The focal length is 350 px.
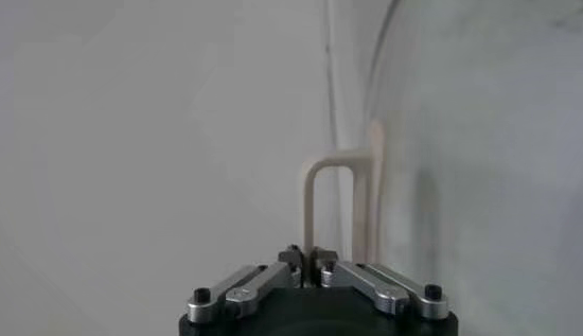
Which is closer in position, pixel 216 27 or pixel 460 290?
pixel 460 290

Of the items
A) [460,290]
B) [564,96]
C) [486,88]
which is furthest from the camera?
[460,290]

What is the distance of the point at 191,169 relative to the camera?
57.8 centimetres

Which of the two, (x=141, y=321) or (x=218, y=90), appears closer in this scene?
(x=218, y=90)

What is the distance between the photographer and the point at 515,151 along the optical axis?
0.461ft

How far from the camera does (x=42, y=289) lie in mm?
607

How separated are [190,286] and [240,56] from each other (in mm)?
405

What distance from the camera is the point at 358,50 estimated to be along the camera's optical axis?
373 millimetres

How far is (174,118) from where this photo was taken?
0.56 metres

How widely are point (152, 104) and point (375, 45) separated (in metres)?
0.39

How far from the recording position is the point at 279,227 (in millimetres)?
602

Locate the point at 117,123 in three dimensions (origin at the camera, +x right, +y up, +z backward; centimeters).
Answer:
(-28.2, 7.2, -55.9)

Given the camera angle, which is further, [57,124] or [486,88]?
[57,124]

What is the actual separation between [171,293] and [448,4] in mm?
611

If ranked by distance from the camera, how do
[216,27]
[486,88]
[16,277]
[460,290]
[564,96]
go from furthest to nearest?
[16,277] → [216,27] → [460,290] → [486,88] → [564,96]

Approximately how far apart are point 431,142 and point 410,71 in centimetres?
5.3

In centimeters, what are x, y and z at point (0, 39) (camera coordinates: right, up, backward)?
(-45.0, 19.8, -53.2)

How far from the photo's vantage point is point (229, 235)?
0.60m

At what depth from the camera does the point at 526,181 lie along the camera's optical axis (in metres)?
0.14

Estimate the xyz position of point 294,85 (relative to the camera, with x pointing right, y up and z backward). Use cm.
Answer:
(0.4, 13.2, -56.0)

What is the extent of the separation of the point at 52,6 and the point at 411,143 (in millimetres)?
573

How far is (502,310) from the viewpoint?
0.518 ft

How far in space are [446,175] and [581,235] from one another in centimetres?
9.0
